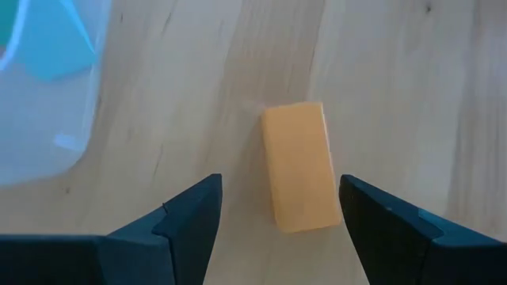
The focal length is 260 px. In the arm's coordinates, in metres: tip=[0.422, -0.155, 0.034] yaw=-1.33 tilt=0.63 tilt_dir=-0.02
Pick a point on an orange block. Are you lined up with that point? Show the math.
Orange block: at (299, 165)
Going straight down, the gripper lands at: (268, 193)
Gap right in the picture ~ 0.015 m
Gap up in the picture ~ 0.014 m
Picture right, in the arm's axes = (cos(yaw), sin(yaw)) = (cos(-1.33), sin(-1.33)) = (0.238, -0.971)
Picture up, in the arm's axes = (-sin(yaw), cos(yaw)) = (0.971, 0.238)
Move = gap right * picture right + gap up * picture up = 0.015 * (0.238, -0.971) + 0.014 * (0.971, 0.238) = (0.017, -0.011) m
Target = tip + move = (0.422, -0.155) + (0.017, -0.011) = (0.439, -0.166) m
Length of the move = sqrt(0.017**2 + (-0.011)**2) = 0.02025 m
Lined up (within 0.02 m)? 0.02025 >= 0.02, so no
